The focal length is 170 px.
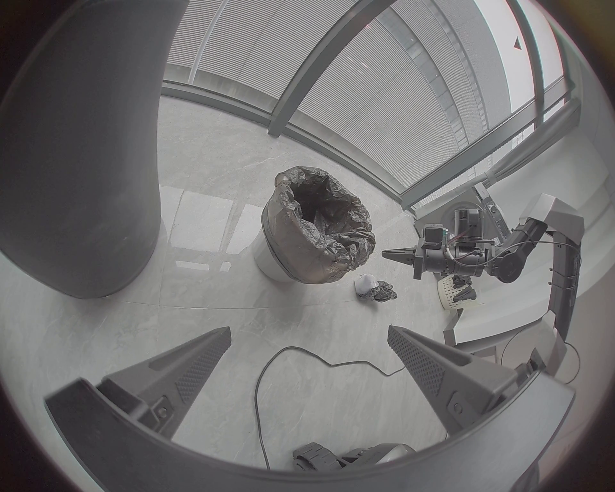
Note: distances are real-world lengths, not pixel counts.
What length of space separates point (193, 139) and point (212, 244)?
0.436m

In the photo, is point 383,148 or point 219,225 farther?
point 383,148

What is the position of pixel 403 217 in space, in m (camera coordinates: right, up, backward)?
(0.895, 0.279, -1.396)

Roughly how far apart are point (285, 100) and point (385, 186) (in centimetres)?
106.1

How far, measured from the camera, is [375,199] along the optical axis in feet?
3.780

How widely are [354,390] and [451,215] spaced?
1.575 meters

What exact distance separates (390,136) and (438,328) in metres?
1.454

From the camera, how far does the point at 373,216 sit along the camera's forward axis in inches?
39.37

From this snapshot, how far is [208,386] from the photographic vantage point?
250 mm

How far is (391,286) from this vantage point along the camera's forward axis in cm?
61.2

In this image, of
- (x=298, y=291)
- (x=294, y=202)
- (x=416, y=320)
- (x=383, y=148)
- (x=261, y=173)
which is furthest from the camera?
(x=383, y=148)

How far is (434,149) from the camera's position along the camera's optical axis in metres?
1.015

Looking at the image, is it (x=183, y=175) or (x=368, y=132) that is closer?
(x=183, y=175)

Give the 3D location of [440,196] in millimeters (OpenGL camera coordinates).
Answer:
(1394, 534, -1399)

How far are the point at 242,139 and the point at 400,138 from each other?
1037 mm

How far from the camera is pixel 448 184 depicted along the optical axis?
4.077 feet

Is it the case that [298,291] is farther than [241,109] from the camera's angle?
No

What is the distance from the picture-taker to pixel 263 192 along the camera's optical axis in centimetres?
56.4

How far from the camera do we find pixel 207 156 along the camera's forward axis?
48.5 centimetres

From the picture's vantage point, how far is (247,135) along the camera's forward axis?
651 millimetres

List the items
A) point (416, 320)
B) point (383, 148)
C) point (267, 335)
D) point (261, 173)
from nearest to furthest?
point (267, 335) → point (261, 173) → point (416, 320) → point (383, 148)

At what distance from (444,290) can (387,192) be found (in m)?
1.003

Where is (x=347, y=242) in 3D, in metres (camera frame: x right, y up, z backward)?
(0.080, 0.009, -0.323)
